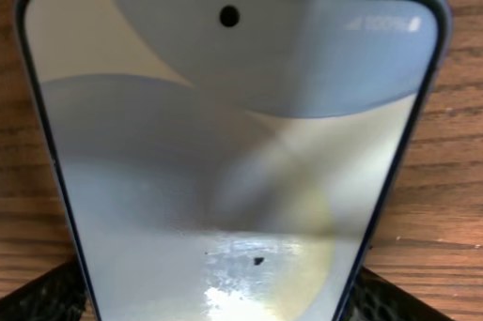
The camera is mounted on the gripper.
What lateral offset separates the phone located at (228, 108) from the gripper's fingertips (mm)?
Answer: Something like 3 millimeters to the right.
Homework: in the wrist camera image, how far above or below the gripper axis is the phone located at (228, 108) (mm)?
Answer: Approximately 57 millimeters up.
